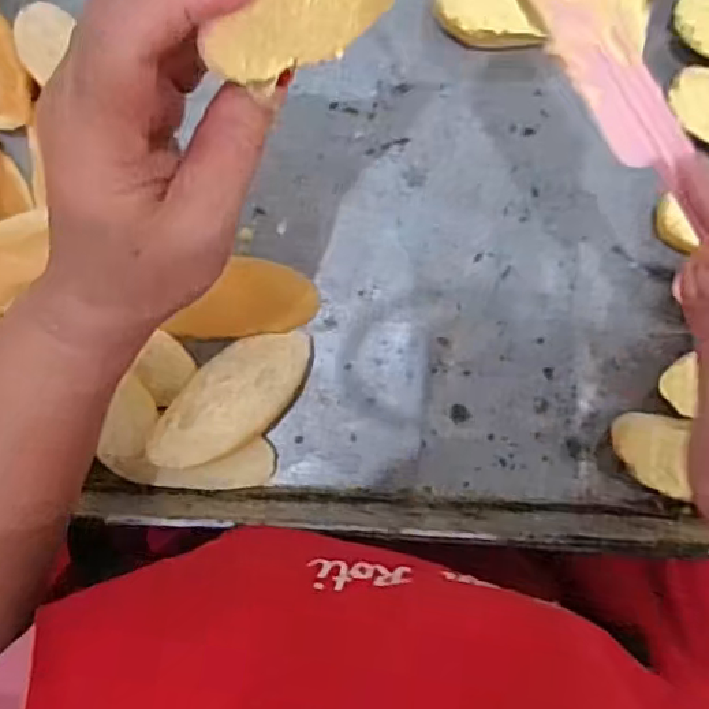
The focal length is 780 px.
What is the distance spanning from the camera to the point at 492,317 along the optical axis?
411 millimetres

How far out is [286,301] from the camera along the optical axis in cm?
40.5

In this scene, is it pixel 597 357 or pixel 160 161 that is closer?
pixel 160 161

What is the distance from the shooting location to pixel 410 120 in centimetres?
40.9

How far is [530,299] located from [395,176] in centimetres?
9.2

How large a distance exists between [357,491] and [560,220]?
0.556ft

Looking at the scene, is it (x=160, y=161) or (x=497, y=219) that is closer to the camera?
(x=160, y=161)

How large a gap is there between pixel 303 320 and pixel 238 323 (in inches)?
1.35

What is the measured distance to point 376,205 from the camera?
409 millimetres

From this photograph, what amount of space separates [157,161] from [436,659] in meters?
0.174

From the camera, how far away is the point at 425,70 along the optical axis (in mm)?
407

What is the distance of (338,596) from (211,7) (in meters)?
0.183

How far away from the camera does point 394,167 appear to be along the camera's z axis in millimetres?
410

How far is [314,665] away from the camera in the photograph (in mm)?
231

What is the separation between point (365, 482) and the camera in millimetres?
410

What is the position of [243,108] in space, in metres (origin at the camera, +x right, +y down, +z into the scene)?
(-0.036, -0.075, 0.243)

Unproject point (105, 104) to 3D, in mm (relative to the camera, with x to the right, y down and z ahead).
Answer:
(-68, -66, 206)

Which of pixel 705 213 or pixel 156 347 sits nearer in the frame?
pixel 705 213

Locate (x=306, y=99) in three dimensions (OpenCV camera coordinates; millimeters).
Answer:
(-27, -128, 404)

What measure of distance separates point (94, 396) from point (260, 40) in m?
0.132

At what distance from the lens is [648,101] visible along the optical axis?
24.4 centimetres
